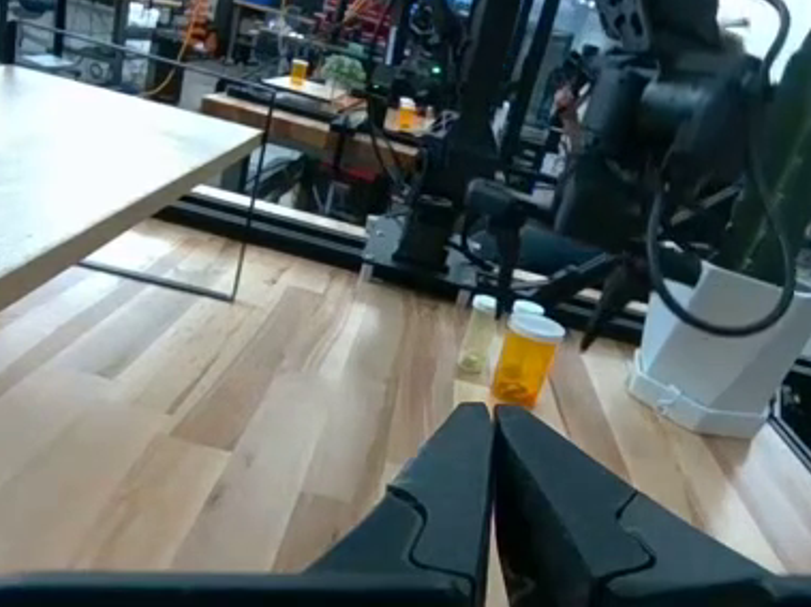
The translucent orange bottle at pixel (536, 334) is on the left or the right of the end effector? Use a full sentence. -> Relative to my fingers, the translucent orange bottle at pixel (536, 334) is on my right.
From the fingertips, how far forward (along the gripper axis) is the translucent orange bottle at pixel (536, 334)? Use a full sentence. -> Moving straight along its axis, the tool tip reaches the level of the translucent orange bottle at pixel (536, 334) after 419 mm.
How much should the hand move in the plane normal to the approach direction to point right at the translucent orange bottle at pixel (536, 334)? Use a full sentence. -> The sideways and vertical offset from the gripper's axis to the translucent orange bottle at pixel (536, 334) is 65 mm right and 146 mm down.
